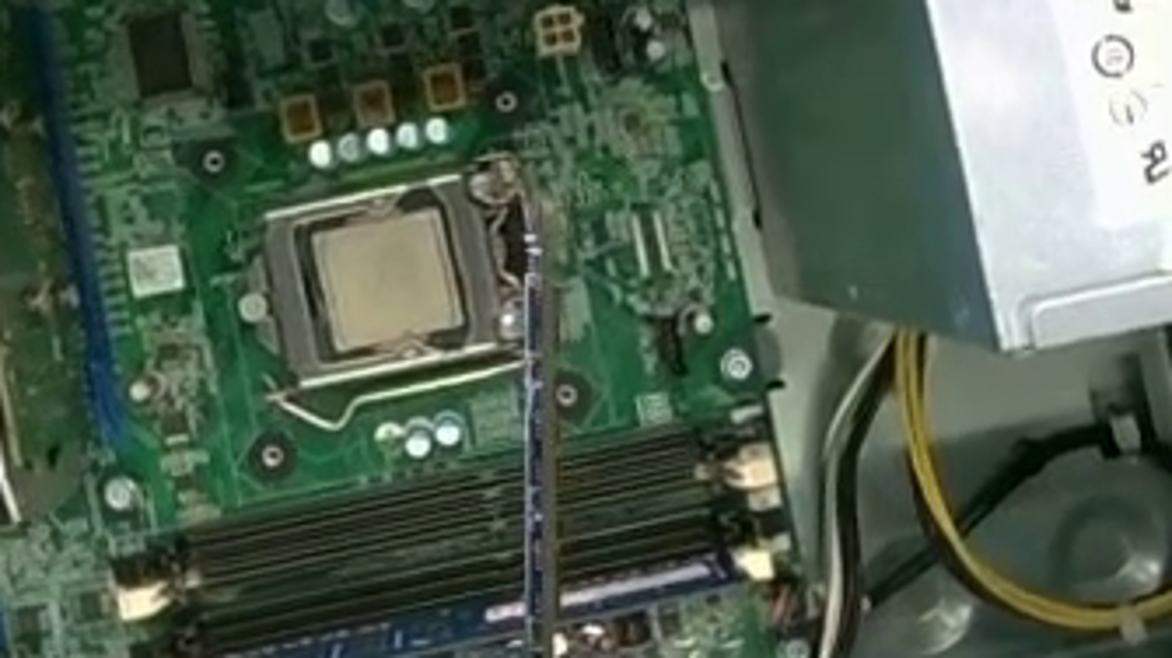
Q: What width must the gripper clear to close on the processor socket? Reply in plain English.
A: I'd say 0.06 meters.
